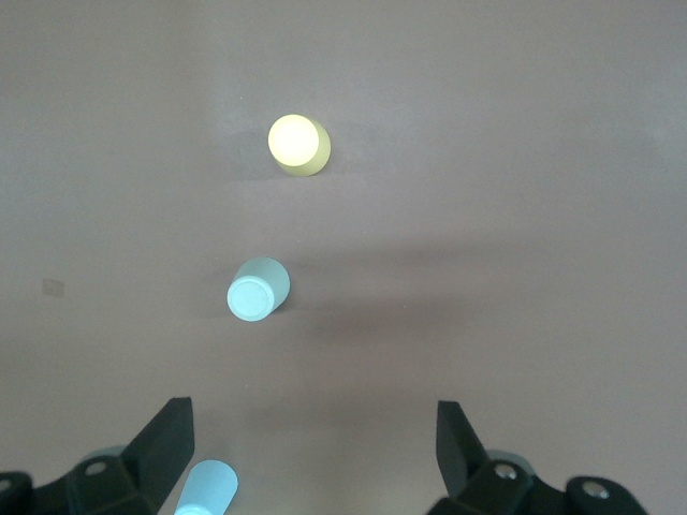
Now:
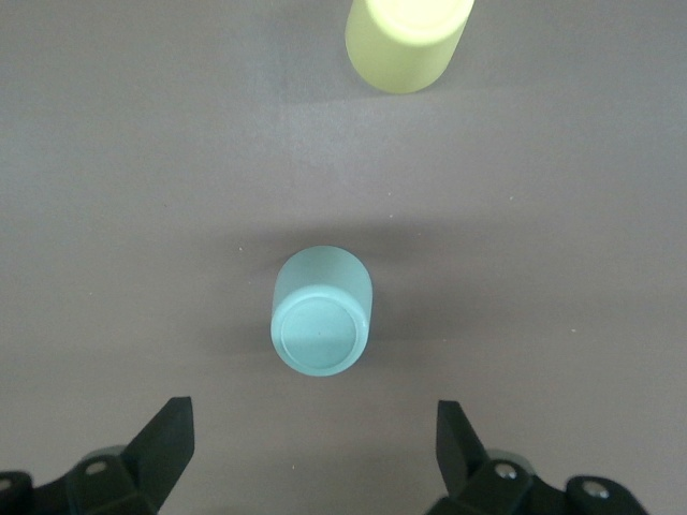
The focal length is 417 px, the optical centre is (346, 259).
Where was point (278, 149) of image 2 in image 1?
[237, 204]
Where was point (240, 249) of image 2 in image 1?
[216, 258]
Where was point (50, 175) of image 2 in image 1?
[114, 216]
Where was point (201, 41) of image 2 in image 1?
[196, 147]
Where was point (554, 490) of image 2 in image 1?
on the gripper
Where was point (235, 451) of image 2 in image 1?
[212, 375]
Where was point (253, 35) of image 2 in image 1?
[224, 145]
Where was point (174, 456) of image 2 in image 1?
on the gripper
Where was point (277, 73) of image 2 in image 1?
[237, 164]
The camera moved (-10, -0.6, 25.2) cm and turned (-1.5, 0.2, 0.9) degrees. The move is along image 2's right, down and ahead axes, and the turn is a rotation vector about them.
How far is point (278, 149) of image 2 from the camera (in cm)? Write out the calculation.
Match in image 1: (237, 204)
Lens distortion: small
Corrected for the turn = (237, 204) rotated by (1.5, -0.2, -0.9) degrees = (234, 195)
Shift in y = 195 - 149 = 46 px
Pixels from centre = 195 - 259 = -64 px
Depth = (focal length * move down - pixels from centre * move ahead) / shift = (417 * (-0.6) - (-64) * 25.2) / 46 = (-250.2 - (-1612.8)) / 46 = 1362.6 / 46 = 29.6 cm
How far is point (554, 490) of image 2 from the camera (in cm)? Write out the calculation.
Match in image 1: it moves with the camera, so can't triangulate
Estimated depth ≈ 10.5 cm
